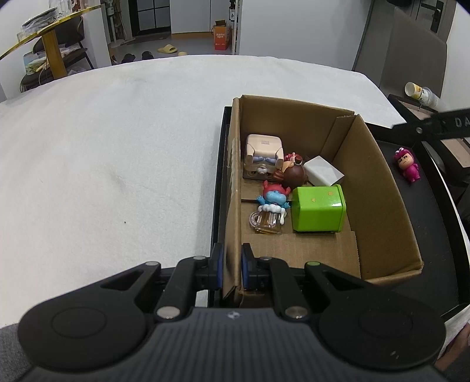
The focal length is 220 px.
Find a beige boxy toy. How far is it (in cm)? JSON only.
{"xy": [265, 154], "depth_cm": 23.9}
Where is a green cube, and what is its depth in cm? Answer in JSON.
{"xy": [319, 208], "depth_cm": 20.6}
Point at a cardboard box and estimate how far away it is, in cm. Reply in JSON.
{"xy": [376, 247], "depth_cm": 18.1}
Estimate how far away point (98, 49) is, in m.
1.20
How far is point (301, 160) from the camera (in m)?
0.26
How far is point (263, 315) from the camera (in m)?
0.06
